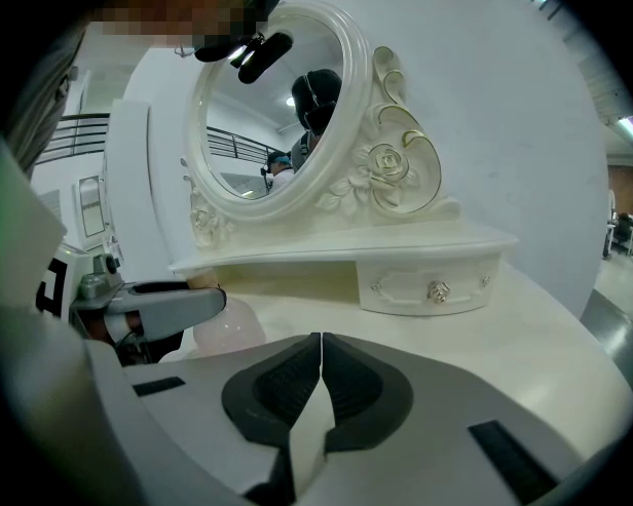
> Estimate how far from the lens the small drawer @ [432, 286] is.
Estimated at 133 millimetres.
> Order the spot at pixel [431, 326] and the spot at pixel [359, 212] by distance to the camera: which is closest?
Pretty sure it's the spot at pixel [431, 326].
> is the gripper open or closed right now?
it looks closed or very nearly so, with the black fingertips together.
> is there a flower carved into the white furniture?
yes, there's a carved rose
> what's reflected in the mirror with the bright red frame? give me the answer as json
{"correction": "the mirror's frame is white, not red", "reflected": "a person in a dark cap, some dark railings and a dark object up close"}
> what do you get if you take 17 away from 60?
60 minus 17 is 43.
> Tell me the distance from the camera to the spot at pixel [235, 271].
Approximately 393 millimetres.
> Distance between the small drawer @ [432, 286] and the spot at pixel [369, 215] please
About 157 millimetres.
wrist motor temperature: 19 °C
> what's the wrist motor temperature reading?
19 °c
